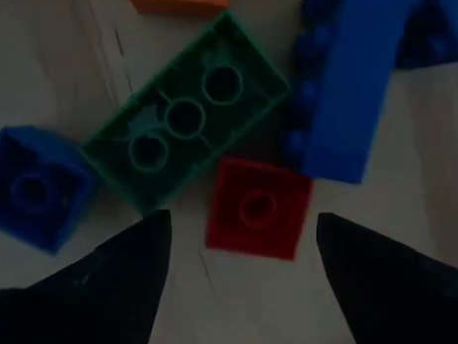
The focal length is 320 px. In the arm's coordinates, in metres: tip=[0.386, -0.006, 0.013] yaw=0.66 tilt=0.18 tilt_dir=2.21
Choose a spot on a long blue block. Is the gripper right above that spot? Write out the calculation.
Long blue block: pixel (347, 87)
Spot straight below the gripper: (247, 221)
Offset right in the picture: about 0.027 m
Offset up in the picture: about 0.044 m
Picture right, in the arm's axes = (cos(yaw), sin(yaw)) = (cos(0.66), sin(0.66)) = (0.790, 0.613)
Picture up, in the arm's axes = (-sin(yaw), cos(yaw)) = (-0.613, 0.790)
Move = offset right * picture right + offset up * picture up = 0.027 * (0.790, 0.613) + 0.044 * (-0.613, 0.790) = (-0.006, 0.051) m
Target = tip + move = (0.386, -0.006) + (-0.006, 0.051) = (0.380, 0.045) m
Length of the move = sqrt((-0.006)^2 + 0.051^2) = 0.051 m
Lined up (within 0.02 m)? 0.051 >= 0.02, so no
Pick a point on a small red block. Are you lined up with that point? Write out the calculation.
Small red block: pixel (259, 208)
Spot straight below the gripper: (247, 221)
Offset right in the picture: about 0.004 m
Offset up in the picture: about 0.005 m
Picture right, in the arm's axes = (cos(yaw), sin(yaw)) = (cos(0.66), sin(0.66)) = (0.790, 0.613)
Picture up, in the arm's axes = (-sin(yaw), cos(yaw)) = (-0.613, 0.790)
Move = offset right * picture right + offset up * picture up = 0.004 * (0.790, 0.613) + 0.005 * (-0.613, 0.790) = (0.000, 0.006) m
Target = tip + move = (0.386, -0.006) + (0.000, 0.006) = (0.386, 0.000) m
Length of the move = sqrt(0.000^2 + 0.006^2) = 0.006 m
Lined up (within 0.02 m)? 0.006 < 0.02, so yes
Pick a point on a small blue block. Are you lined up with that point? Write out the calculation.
Small blue block: pixel (28, 190)
Spot straight below the gripper: (247, 221)
Offset right in the picture: about -0.074 m
Offset up in the picture: about 0.011 m
Picture right, in the arm's axes = (cos(yaw), sin(yaw)) = (cos(0.66), sin(0.66)) = (0.790, 0.613)
Picture up, in the arm's axes = (-sin(yaw), cos(yaw)) = (-0.613, 0.790)
Move = offset right * picture right + offset up * picture up = -0.074 * (0.790, 0.613) + 0.011 * (-0.613, 0.790) = (-0.065, -0.037) m
Target = tip + move = (0.386, -0.006) + (-0.065, -0.037) = (0.321, -0.043) m
Length of the move = sqrt((-0.065)^2 + (-0.037)^2) = 0.075 m
Lined up (within 0.02 m)? 0.075 >= 0.02, so no
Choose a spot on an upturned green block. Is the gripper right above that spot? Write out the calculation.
Upturned green block: pixel (186, 118)
Spot straight below the gripper: (247, 221)
Offset right in the picture: about -0.021 m
Offset up in the picture: about 0.034 m
Picture right, in the arm's axes = (cos(yaw), sin(yaw)) = (cos(0.66), sin(0.66)) = (0.790, 0.613)
Picture up, in the arm's axes = (-sin(yaw), cos(yaw)) = (-0.613, 0.790)
Move = offset right * picture right + offset up * picture up = -0.021 * (0.790, 0.613) + 0.034 * (-0.613, 0.790) = (-0.037, 0.014) m
Target = tip + move = (0.386, -0.006) + (-0.037, 0.014) = (0.349, 0.008) m
Length of the move = sqrt((-0.037)^2 + 0.014^2) = 0.040 m
Lined up (within 0.02 m)? 0.040 >= 0.02, so no
